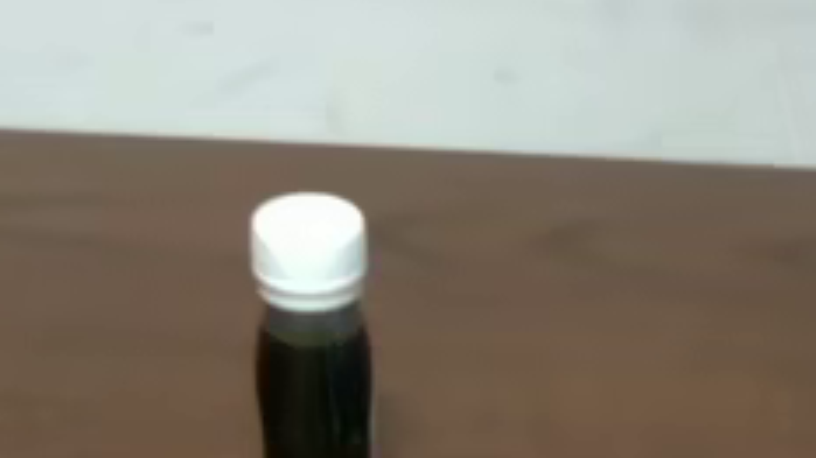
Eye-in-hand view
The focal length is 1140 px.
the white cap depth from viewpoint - 0.290 m
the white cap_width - 0.028 m
